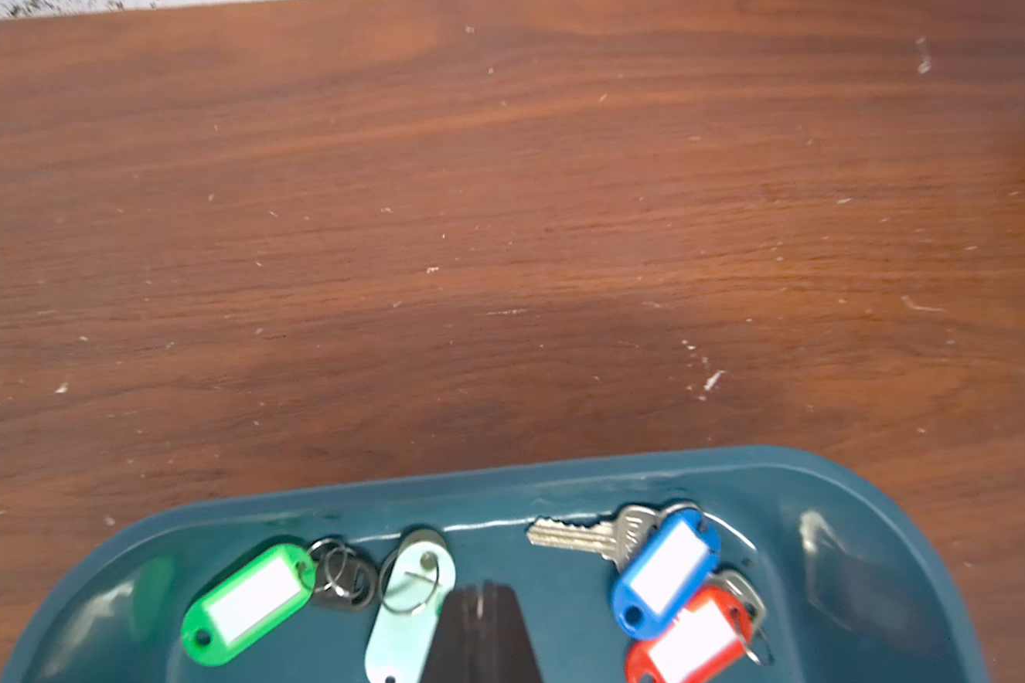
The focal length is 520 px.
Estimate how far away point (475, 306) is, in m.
0.219
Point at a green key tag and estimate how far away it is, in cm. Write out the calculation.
Location: (232, 616)
Edges: (228, 578), (268, 632)
Size in the image = sqrt((268 - 228)^2 + (632 - 578)^2) = 67 px
Real size: about 2.2 cm
Distance = focal length * real size / size in the image = 520 * 2.2 / 67 = 17.1 cm
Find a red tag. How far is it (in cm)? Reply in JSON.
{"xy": [670, 664], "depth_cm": 17.7}
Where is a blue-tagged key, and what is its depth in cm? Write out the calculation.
Location: (675, 562)
Edges: (622, 627), (708, 522)
Size in the image = sqrt((708 - 622)^2 + (627 - 522)^2) = 136 px
Real size: about 4.6 cm
Distance = focal length * real size / size in the image = 520 * 4.6 / 136 = 17.6 cm
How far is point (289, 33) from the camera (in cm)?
25.3
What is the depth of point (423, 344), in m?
0.214
